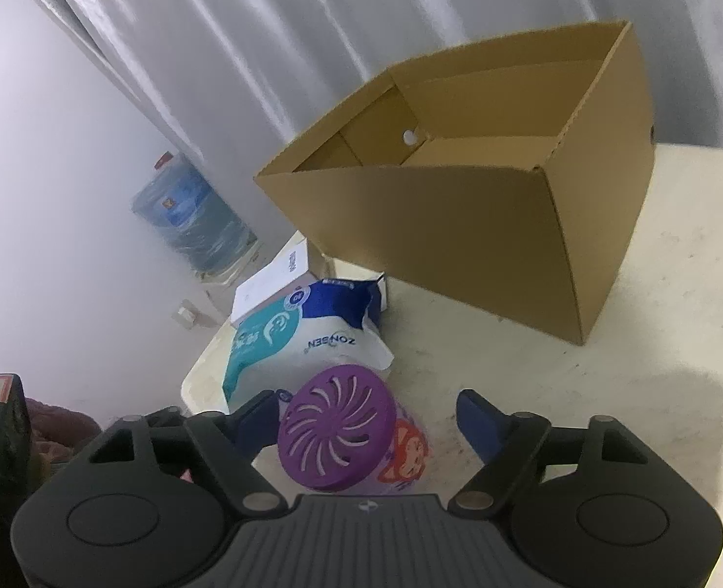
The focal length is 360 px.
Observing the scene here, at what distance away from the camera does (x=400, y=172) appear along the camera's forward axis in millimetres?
162

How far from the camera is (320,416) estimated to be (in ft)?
0.435

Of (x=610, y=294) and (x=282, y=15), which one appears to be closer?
(x=610, y=294)

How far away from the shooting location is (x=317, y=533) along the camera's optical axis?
47 mm

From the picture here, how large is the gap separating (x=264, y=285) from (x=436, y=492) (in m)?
0.237

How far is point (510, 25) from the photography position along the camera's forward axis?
30.4 centimetres

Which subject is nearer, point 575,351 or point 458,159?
point 575,351

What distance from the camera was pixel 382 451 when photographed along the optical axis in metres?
0.118

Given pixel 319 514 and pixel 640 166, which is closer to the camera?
pixel 319 514

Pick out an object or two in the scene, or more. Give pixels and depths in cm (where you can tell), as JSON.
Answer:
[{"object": "water bottle", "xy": [191, 215]}, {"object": "purple slotted lid", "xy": [336, 435], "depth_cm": 12.5}, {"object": "open cardboard box", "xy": [469, 219], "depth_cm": 15.5}]

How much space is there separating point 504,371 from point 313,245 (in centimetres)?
23.9

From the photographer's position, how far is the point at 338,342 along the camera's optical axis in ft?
0.644

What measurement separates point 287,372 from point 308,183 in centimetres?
13.1

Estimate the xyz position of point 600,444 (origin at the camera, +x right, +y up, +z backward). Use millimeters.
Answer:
(55, -34, -65)

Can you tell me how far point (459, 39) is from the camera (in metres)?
0.333

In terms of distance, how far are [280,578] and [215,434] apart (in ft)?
0.150

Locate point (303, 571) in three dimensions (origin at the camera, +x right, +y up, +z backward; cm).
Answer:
(-0.8, -3.8, -3.9)

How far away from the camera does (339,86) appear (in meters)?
0.534
